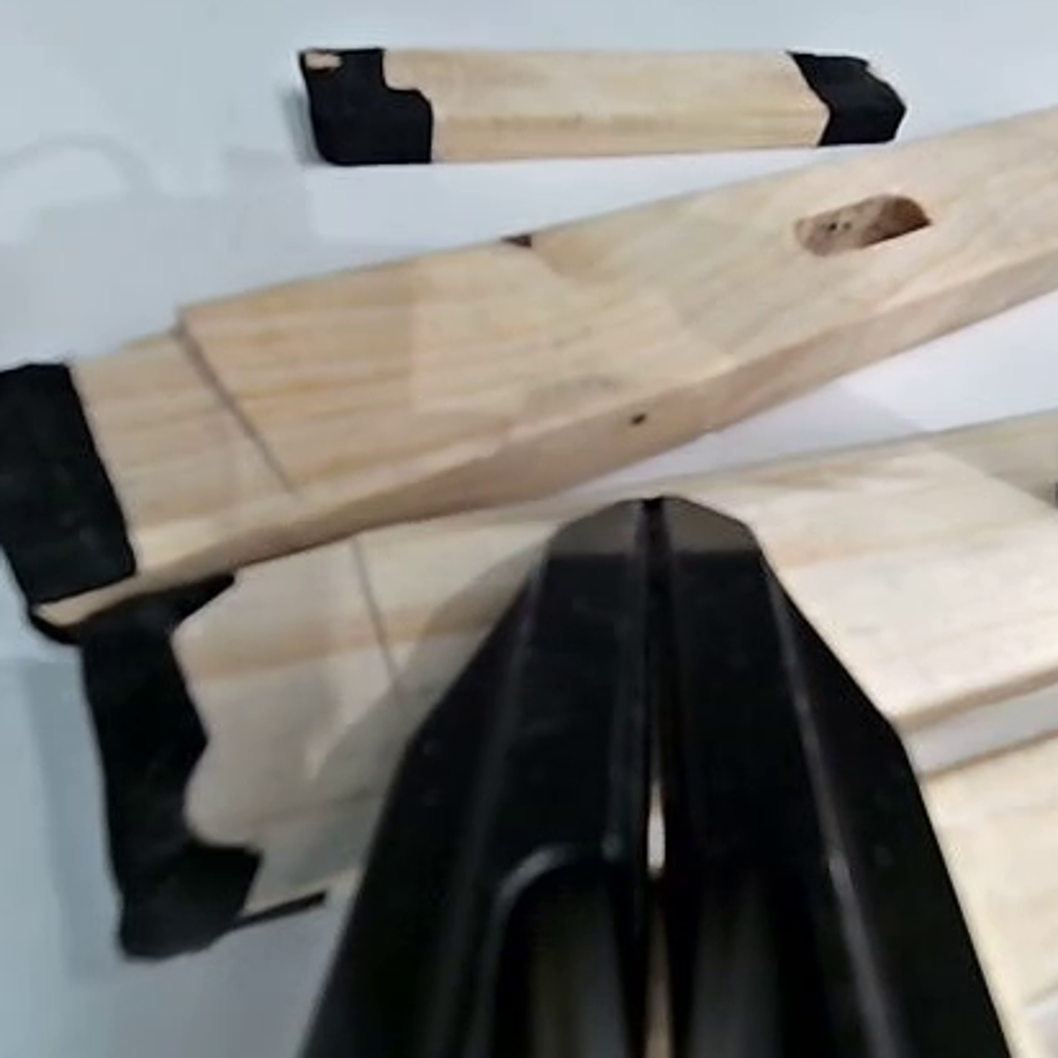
Input: From end to end, how long is the short black-ended crossbar @ [591, 98] in mm? No need to be exact. Leave out the unit.
Output: 137
Input: Find the depth of the short black-ended crossbar @ [591, 98]. (Unit: mm) No need to be exact. Leave out the unit.
Output: 168
